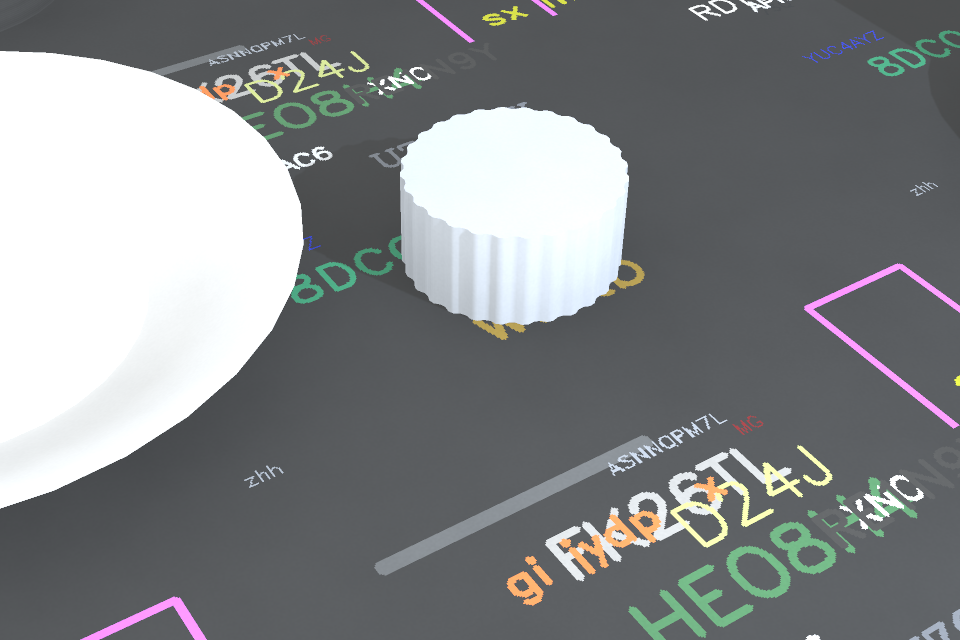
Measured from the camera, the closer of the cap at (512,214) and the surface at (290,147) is the cap at (512,214).
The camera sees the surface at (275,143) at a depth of 44.1 cm.
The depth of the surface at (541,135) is 39.7 cm.
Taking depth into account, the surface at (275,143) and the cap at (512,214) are 10.1 cm apart.
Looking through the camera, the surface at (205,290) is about 37.2 cm away.
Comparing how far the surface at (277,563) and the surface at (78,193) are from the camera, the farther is the surface at (78,193).
